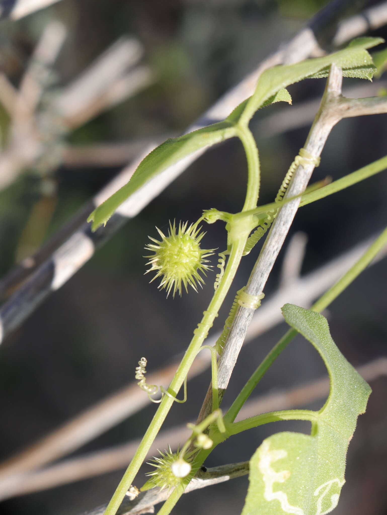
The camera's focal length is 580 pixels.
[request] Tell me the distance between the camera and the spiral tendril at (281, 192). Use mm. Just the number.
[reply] 146
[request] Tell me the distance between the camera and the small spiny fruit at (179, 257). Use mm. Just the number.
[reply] 146
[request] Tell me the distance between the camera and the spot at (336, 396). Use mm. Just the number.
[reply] 139
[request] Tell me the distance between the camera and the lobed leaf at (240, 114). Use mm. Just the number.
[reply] 127
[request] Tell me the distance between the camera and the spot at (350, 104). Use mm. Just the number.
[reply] 137
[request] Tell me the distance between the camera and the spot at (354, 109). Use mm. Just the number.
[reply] 136
